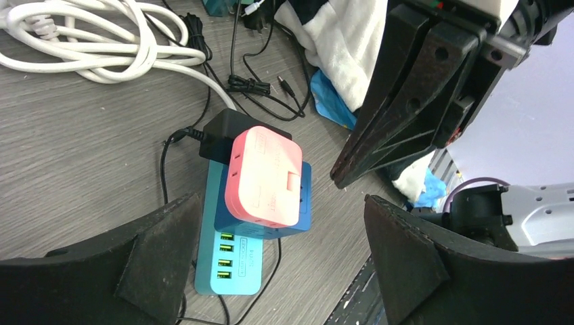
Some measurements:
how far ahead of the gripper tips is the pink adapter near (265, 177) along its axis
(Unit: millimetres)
The pink adapter near (265, 177): 37 mm.

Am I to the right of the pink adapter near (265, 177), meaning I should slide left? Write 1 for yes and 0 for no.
1

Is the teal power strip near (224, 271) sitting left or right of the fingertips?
left

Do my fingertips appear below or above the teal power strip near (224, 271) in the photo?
The fingertips appear above the teal power strip near (224, 271) in the photo.

